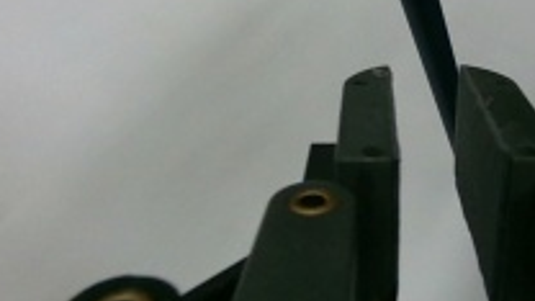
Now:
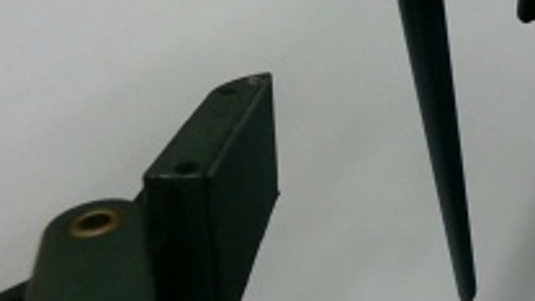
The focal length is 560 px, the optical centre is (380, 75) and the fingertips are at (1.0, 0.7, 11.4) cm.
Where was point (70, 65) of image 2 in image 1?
[107, 23]
